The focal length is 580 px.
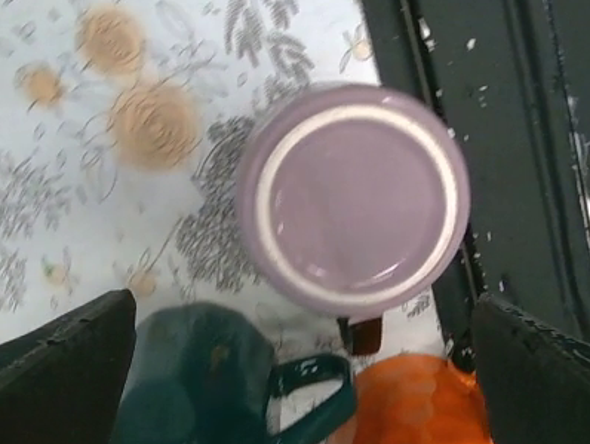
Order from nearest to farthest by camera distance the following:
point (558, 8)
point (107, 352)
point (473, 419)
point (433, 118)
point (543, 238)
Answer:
point (107, 352) < point (433, 118) < point (473, 419) < point (558, 8) < point (543, 238)

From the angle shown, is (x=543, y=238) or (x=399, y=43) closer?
(x=399, y=43)

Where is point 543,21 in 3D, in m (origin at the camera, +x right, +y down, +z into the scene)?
(0.118, -0.095, 0.271)

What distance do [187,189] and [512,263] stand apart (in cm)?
16.9

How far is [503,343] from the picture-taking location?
0.406 feet

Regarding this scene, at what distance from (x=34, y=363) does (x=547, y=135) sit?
26.0 centimetres

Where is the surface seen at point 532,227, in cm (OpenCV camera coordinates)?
(12.2, 0.3, 29.2)

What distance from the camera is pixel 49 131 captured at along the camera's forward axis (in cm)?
27.3

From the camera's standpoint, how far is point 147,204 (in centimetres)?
28.2

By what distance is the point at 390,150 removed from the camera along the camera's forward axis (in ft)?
0.65

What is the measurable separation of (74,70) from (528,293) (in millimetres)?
250

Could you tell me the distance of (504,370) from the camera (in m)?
0.12

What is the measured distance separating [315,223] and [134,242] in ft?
0.40

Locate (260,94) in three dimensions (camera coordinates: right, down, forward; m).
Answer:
(-0.016, -0.060, 0.274)

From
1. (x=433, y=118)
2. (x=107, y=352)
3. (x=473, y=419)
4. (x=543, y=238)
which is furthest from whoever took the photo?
(x=543, y=238)

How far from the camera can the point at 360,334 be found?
9.02 inches

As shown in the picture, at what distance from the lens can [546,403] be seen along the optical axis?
0.10 meters

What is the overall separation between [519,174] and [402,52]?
0.08m

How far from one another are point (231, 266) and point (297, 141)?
11.3cm

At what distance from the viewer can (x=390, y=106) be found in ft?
0.63

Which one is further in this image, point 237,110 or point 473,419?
point 237,110

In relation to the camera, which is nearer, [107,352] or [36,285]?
[107,352]

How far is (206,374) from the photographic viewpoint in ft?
0.74
